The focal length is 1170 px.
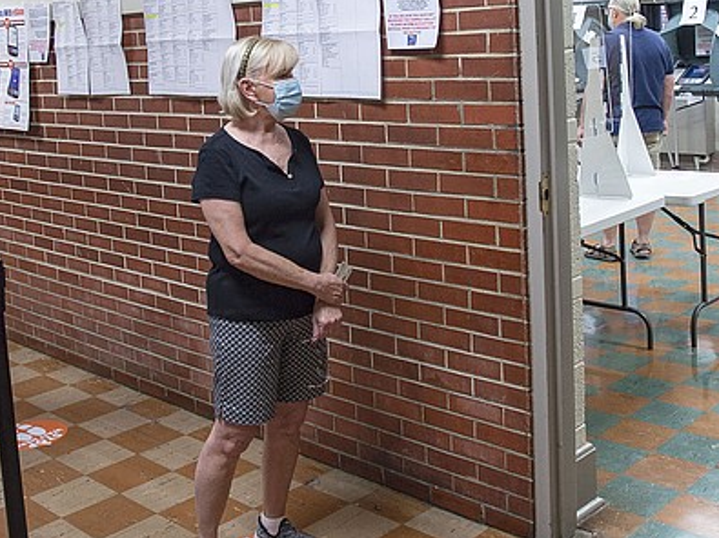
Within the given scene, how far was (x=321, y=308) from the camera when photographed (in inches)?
127

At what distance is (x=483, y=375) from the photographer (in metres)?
3.58

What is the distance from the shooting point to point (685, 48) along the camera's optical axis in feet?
37.7

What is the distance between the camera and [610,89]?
6.87 meters

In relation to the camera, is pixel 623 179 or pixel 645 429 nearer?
pixel 645 429

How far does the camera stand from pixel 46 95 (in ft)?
17.7

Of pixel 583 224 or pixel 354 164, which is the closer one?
pixel 354 164

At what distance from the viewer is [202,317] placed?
4666 millimetres

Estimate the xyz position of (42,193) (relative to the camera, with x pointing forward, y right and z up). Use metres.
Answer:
(5.57, -1.53, 0.37)

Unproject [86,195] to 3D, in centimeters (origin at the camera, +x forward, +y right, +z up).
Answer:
(524, -123, 33)

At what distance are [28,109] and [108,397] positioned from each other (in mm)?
1457

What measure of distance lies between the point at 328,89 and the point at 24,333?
2771mm

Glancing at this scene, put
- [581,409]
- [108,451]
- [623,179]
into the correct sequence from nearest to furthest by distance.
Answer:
[581,409], [108,451], [623,179]

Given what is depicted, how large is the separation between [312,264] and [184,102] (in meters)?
1.57

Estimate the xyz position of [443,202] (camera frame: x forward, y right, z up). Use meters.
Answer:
(3.59, 0.25, 0.20)

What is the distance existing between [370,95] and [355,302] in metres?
0.70

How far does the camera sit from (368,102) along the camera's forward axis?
377 cm

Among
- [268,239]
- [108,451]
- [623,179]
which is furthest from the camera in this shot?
[623,179]

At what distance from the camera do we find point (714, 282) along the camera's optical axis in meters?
6.57

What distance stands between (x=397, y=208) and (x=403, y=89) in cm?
37

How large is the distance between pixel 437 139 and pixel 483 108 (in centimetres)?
20

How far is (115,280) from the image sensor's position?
5168mm

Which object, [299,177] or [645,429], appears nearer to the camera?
[299,177]
